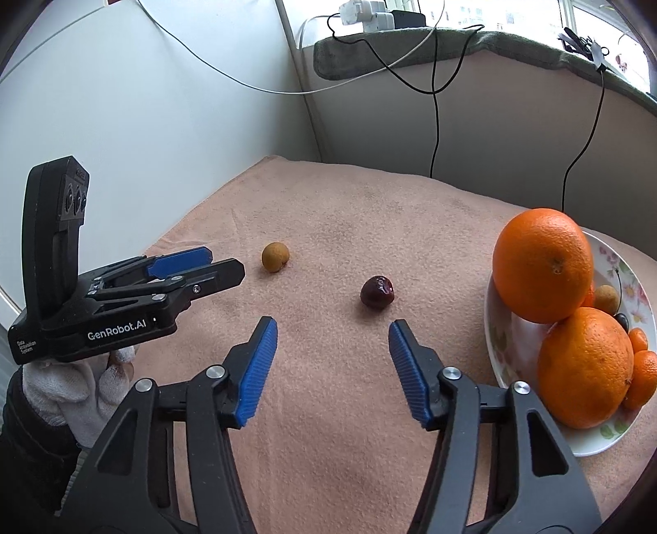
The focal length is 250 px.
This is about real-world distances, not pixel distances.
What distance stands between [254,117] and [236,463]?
0.467 meters

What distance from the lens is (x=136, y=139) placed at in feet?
0.757

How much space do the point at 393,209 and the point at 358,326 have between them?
13.2cm

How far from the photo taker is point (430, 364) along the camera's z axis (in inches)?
3.12

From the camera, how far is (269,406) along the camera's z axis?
144mm

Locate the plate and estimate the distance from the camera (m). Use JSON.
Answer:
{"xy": [498, 362], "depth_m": 0.106}

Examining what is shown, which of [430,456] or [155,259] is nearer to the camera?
[430,456]

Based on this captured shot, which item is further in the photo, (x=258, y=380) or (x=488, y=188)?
(x=488, y=188)

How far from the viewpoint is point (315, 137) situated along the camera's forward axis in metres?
0.514

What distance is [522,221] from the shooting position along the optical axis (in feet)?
0.334

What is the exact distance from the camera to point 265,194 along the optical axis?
1.103 ft

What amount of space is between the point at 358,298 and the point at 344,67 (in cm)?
39.5

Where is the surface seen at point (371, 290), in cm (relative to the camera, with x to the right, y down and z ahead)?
(2.9, 2.2, 17.7)

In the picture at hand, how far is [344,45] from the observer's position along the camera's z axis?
31.4 centimetres

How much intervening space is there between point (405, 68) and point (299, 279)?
35.3cm

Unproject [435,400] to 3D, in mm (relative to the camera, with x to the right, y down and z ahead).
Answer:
(33, 45, 66)

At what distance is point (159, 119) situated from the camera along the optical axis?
0.810 ft

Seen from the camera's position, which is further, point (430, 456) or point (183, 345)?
point (183, 345)
